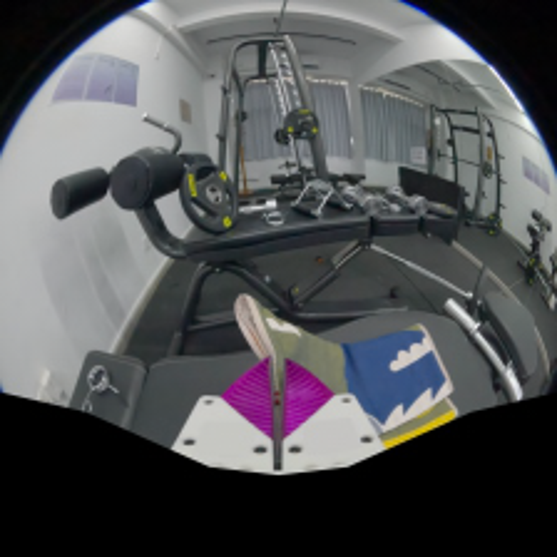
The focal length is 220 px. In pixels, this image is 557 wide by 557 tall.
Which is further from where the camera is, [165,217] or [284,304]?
[165,217]

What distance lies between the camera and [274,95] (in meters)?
3.156

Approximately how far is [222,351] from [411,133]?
5.746 m

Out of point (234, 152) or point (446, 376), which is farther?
point (234, 152)

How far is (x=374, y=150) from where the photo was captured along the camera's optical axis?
3860 mm

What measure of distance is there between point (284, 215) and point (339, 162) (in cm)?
415.6

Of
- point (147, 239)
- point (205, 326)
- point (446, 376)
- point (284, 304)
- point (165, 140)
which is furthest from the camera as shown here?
point (165, 140)

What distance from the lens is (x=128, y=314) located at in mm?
1117

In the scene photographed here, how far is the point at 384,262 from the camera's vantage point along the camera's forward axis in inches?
63.46

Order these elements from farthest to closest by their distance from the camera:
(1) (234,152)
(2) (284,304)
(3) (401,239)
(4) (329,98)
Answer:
(4) (329,98)
(1) (234,152)
(3) (401,239)
(2) (284,304)

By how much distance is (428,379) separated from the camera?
0.251 meters

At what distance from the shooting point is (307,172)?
2.012 m

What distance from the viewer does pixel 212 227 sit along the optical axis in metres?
0.658

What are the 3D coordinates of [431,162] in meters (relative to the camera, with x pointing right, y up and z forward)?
(3.183, 2.394, 3.172)

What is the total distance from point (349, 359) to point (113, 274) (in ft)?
4.251

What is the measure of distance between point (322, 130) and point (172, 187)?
4342mm

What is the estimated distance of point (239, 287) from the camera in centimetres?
148.6

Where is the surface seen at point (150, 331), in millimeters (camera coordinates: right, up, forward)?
(-774, -327, 1119)

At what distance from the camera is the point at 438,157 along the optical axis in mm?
3003

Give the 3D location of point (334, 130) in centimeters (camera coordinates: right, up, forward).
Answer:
(115.9, 306.4, 366.1)

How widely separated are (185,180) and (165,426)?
2.050ft

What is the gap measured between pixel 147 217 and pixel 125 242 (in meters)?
0.662

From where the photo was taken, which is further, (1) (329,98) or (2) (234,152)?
(1) (329,98)
